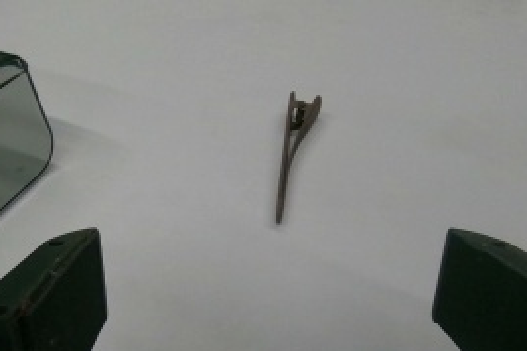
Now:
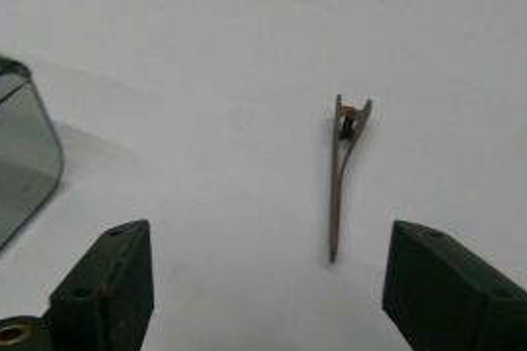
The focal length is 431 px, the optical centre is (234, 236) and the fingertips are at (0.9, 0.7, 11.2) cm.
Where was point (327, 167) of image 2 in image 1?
[281, 152]
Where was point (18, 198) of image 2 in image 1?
[13, 175]
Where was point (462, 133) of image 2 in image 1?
[401, 124]
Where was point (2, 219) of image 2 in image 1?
out of view
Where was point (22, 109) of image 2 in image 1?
[19, 97]
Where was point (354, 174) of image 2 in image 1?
[303, 157]
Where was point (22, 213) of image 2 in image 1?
[16, 187]
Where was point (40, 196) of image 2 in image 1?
[32, 174]
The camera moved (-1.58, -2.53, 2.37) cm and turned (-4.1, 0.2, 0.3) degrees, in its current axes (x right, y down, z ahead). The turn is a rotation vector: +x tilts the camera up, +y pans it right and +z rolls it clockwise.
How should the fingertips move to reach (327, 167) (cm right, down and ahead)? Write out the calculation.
Same point in image 1: (281, 152)
Lens distortion: small
Corrected for the turn = (281, 152) rotated by (4.1, -0.2, -0.3) degrees = (280, 119)
Disparity in y = 119 - 167 = -48 px
Pixels from centre = 119 - 236 = -117 px
Depth = (focal length · move down - pixels from centre · move ahead) / disparity = (431 · (-2.53) - (-117) · 2.37) / (-48) = (-1090.43 - (-277.29)) / (-48) = -813.14 / (-48) = 16.9 cm
Right of the camera = (x - centre x) · depth / focal length = (327 - 234) · 16.9 / 431 = 3.6 cm
Down from the camera = (y - centre y) · depth / focal length = (167 - 236) · 16.9 / 431 = -2.7 cm
Offset = (right, down, depth) - fingertips = (3.6, -2.7, 16.9) - (0.9, 0.7, 11.2) = (2.7, -3.4, 5.7) cm
Would closing now pinch that exact spot? no
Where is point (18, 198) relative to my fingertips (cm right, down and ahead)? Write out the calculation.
Same point in image 1: (13, 175)
Lens distortion: small
Corrected for the turn = (13, 175) rotated by (4.1, -0.2, -0.3) degrees = (8, 144)
Disparity in y = 144 - 198 = -54 px
Pixels from centre = 144 - 236 = -92 px
Depth = (focal length · move down - pixels from centre · move ahead) / disparity = (431 · (-2.53) - (-92) · 2.37) / (-54) = (-1090.43 - (-218.04)) / (-54) = -872.39 / (-54) = 16.2 cm
Right of the camera = (x - centre x) · depth / focal length = (18 - 234) · 16.2 / 431 = -8.1 cm
Down from the camera = (y - centre y) · depth / focal length = (198 - 236) · 16.2 / 431 = -1.4 cm
Offset = (right, down, depth) - fingertips = (-8.1, -1.4, 16.2) - (0.9, 0.7, 11.2) = (-9.0, -2.1, 5.0) cm
Would closing now pinch that exact spot? no
